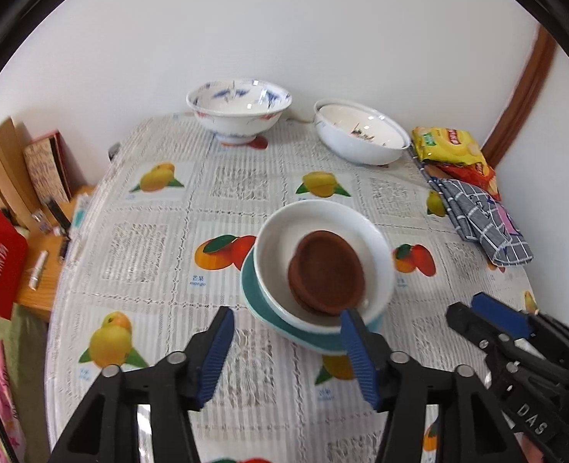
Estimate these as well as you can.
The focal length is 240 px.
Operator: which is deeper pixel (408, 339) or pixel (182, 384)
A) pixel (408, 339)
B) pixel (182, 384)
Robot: A
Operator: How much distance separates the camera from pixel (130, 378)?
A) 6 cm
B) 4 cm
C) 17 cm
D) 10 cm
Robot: A
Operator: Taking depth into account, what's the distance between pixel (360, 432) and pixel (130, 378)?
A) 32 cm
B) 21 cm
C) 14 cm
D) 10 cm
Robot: B
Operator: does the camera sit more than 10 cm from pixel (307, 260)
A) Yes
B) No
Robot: A
